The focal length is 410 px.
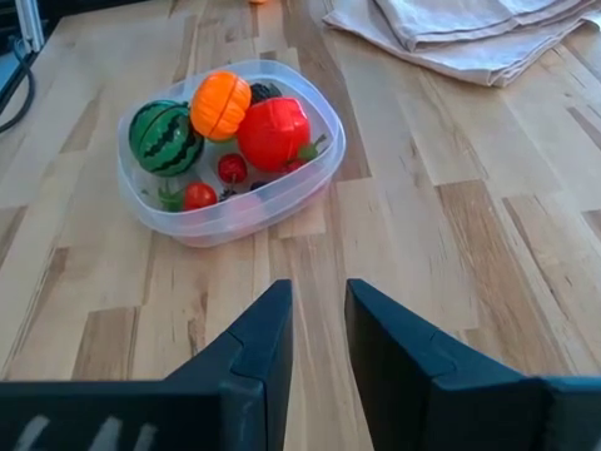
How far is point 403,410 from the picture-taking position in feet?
0.220

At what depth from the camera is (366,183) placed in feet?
1.059

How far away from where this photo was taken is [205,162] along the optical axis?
34.3cm

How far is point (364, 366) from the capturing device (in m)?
0.087

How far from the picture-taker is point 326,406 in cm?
22.0

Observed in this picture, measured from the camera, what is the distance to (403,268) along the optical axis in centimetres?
27.0

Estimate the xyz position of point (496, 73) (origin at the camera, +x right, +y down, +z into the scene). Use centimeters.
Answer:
(18.0, -14.0, 37.8)

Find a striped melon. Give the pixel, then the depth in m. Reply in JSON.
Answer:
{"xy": [163, 135], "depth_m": 0.297}

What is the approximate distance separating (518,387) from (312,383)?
0.203 metres

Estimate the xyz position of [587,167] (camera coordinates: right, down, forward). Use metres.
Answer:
(0.214, -0.043, 0.308)

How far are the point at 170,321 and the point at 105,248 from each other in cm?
9.2

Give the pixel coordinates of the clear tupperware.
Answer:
[309, 177]

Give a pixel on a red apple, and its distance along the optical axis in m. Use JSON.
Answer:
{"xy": [276, 130], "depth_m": 0.293}

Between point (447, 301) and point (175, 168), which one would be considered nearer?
point (447, 301)

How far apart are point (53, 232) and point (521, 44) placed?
472 millimetres

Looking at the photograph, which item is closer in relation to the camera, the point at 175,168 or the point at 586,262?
the point at 586,262

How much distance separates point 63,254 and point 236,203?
0.158 metres

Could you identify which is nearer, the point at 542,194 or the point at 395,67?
the point at 542,194

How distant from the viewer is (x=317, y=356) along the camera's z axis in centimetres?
23.8

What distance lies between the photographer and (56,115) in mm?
439
